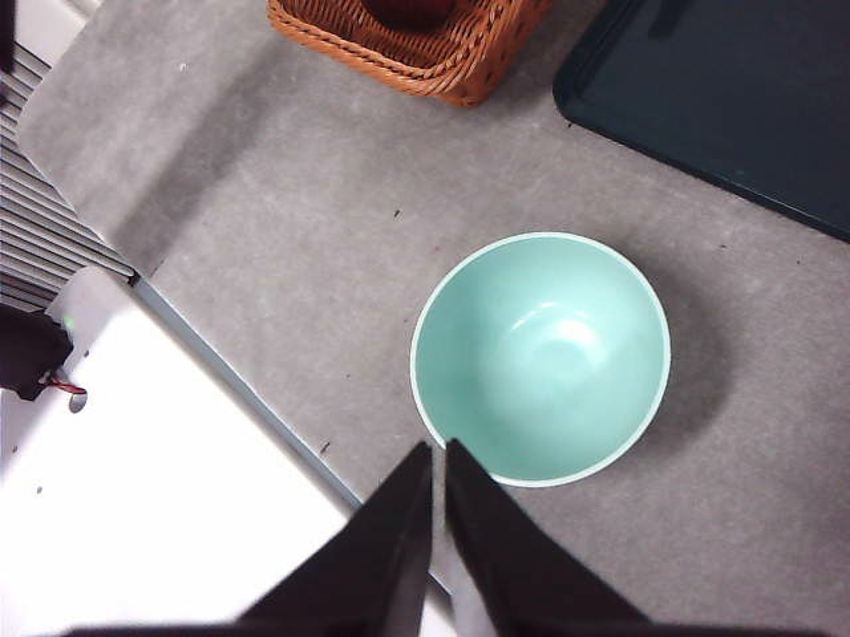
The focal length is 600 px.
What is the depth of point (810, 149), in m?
0.302
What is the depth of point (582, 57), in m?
0.372
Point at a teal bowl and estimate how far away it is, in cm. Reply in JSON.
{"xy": [541, 360], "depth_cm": 32.6}
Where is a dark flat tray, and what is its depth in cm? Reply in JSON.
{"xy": [744, 93], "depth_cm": 32.5}
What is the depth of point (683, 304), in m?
0.309
